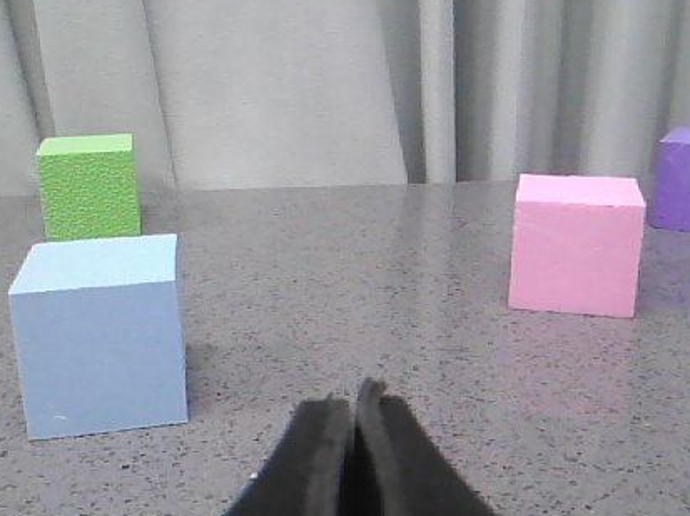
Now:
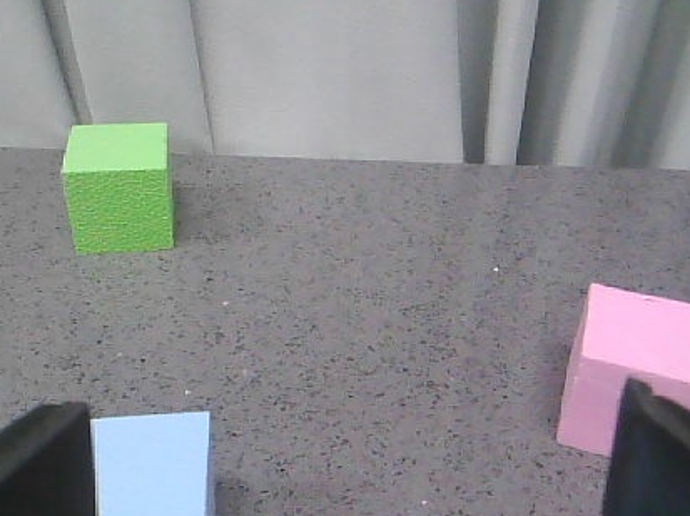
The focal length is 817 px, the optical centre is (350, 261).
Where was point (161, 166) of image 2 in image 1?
[127, 148]
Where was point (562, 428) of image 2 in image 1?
[512, 289]
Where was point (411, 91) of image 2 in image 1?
[353, 117]
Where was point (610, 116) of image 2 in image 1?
[533, 138]
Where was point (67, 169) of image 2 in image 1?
[41, 152]
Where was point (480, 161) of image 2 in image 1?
[422, 181]
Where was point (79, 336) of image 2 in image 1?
hidden
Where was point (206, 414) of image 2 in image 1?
[173, 235]
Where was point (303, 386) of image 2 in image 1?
[267, 295]
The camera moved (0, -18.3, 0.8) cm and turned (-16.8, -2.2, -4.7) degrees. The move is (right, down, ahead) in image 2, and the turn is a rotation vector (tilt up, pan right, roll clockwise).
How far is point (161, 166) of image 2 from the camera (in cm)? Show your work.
Same point in image 1: (127, 148)
Lens distortion: small
Without the rotation = (127, 148) rotated by (16.8, 2.2, 4.7) degrees = (163, -131)
Parallax in y = -131 - 166 = -297 px
Pixels from centre = -131 - 261 = -392 px
Depth = (focal length * move down - pixels from centre * move ahead) / parallax = (817 * (-18.3) - (-392) * 0.8) / (-297) = (-14951.1 - (-313.6)) / (-297) = -14637.5 / (-297) = 49.3 cm
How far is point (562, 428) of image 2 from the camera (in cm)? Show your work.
Same point in image 1: (512, 289)
Lens distortion: small
Without the rotation = (512, 289) rotated by (16.8, 2.2, 4.7) degrees = (558, 59)
Parallax in y = 59 - 428 = -369 px
Pixels from centre = 59 - 261 = -202 px
Depth = (focal length * move down - pixels from centre * move ahead) / parallax = (817 * (-18.3) - (-202) * 0.8) / (-369) = (-14951.1 - (-161.6)) / (-369) = -14789.5 / (-369) = 40.1 cm
